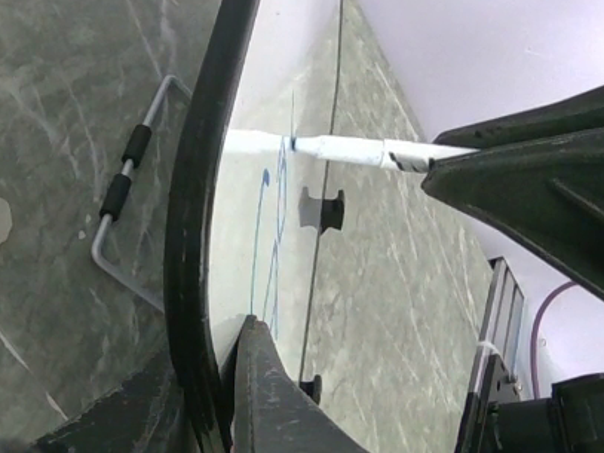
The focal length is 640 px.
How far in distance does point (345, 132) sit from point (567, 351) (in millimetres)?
535

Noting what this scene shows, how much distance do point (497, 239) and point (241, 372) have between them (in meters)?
0.815

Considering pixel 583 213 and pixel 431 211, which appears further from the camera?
pixel 431 211

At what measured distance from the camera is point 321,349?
18.08 inches

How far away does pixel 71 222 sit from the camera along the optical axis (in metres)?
0.310

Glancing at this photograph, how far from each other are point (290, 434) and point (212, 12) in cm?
44.5

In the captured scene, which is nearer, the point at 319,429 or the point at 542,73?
the point at 319,429

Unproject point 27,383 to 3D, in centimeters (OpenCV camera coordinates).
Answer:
(-11.8, 6.7, 26.3)

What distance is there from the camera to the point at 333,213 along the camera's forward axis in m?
0.462

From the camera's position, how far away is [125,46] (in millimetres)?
386

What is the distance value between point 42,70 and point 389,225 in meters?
0.378

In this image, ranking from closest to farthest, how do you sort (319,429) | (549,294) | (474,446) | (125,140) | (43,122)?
(319,429) → (43,122) → (125,140) → (474,446) → (549,294)

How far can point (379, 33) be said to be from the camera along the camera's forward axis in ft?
2.634

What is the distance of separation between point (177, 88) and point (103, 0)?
0.226ft

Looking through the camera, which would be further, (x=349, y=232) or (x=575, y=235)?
(x=349, y=232)

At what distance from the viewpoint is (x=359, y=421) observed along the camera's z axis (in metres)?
0.472

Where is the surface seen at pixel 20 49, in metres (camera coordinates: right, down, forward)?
(-0.143, -0.089, 0.317)

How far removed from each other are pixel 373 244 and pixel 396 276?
1.69 inches

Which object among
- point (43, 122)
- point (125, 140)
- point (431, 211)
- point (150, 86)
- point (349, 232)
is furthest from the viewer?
point (431, 211)

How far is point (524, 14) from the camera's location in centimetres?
74.3

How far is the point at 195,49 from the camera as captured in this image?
44.6cm

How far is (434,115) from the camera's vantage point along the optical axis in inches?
32.02

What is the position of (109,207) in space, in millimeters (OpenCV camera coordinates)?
(-102, -10, 332)
